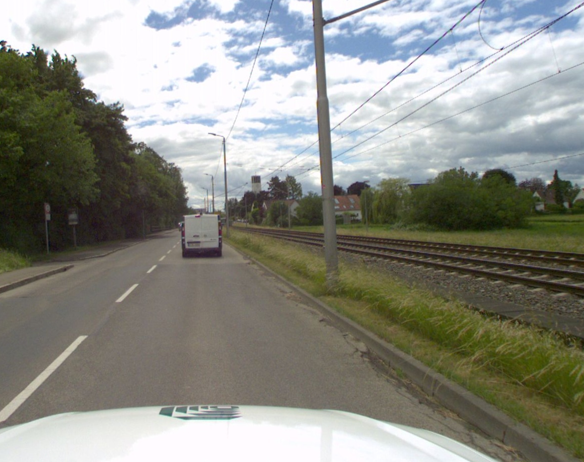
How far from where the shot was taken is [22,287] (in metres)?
12.6

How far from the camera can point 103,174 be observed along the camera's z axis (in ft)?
125

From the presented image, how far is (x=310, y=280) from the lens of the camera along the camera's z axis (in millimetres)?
11666

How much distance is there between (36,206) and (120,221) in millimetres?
21921

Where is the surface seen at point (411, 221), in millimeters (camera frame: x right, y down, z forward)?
(16379, -1496, 75543)

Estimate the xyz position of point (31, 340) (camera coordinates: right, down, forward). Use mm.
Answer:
(-3624, 1510, 6230)

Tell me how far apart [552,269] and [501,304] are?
4.02 meters

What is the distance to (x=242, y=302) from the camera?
375 inches

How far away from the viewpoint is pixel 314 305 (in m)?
9.23

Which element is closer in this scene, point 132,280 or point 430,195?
point 132,280

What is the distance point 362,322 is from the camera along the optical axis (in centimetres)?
710

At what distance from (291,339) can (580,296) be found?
637 centimetres

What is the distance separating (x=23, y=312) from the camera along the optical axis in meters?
8.41

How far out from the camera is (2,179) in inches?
934

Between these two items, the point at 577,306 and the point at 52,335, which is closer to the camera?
the point at 52,335

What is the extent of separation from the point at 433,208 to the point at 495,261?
59.6 m

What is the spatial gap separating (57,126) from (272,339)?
2268cm

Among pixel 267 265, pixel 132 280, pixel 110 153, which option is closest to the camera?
pixel 132 280

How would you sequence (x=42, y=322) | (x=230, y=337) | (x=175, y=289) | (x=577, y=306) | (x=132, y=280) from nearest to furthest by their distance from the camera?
(x=230, y=337) < (x=42, y=322) < (x=577, y=306) < (x=175, y=289) < (x=132, y=280)

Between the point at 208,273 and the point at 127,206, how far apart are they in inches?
1599

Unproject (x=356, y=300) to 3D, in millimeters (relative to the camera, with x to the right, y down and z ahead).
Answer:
(1033, 1191, 8964)

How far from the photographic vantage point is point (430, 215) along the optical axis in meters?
73.4

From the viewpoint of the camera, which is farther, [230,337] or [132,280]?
[132,280]
